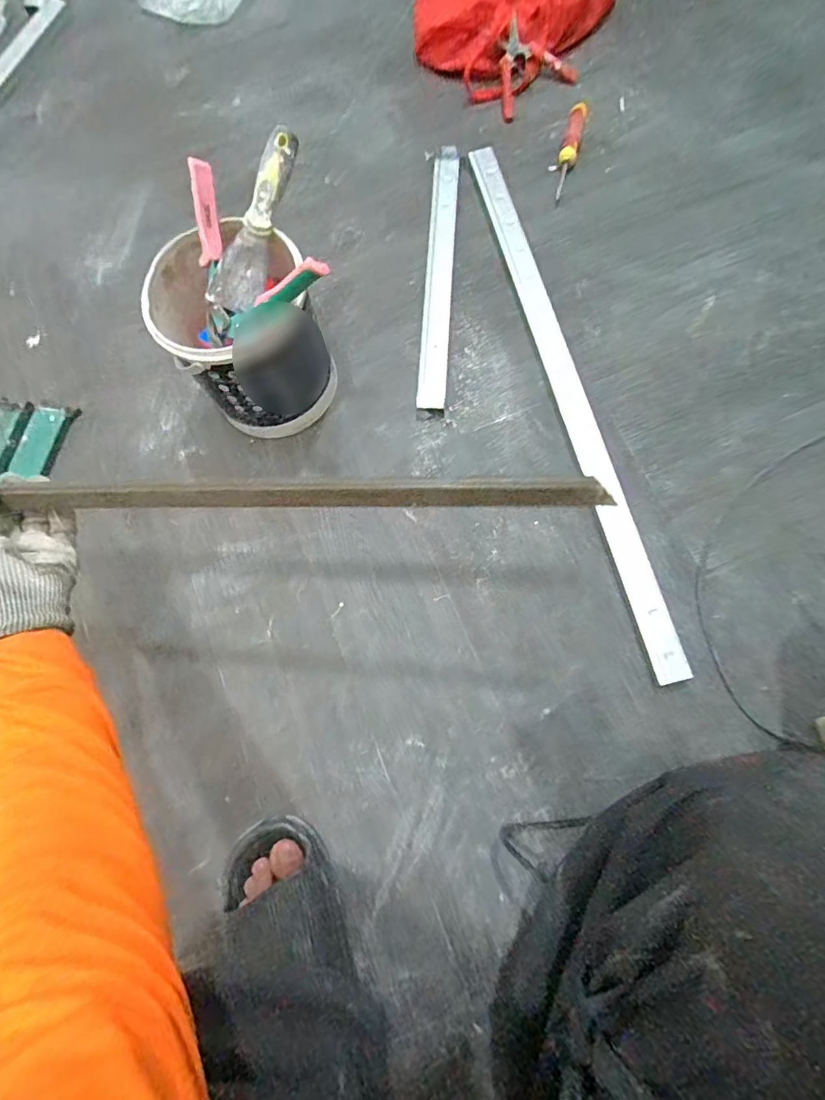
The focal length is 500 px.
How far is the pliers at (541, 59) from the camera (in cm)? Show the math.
Opposite edges: (512, 15), (512, 120)
Real span across the line of sight ~ 17.5 cm
Span in pixels = 120 - 15 = 105 px
Distance = focal length * real span / span in pixels = 500 * 17.5 / 105 = 83.3 cm
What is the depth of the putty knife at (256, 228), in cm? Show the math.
Opposite edges: (298, 138), (223, 311)
Real span across the line of sight ~ 20.9 cm
Span in pixels = sqrt((298 - 223)**2 + (311 - 138)**2) = 189 px
Distance = focal length * real span / span in pixels = 500 * 20.9 / 189 = 55.3 cm
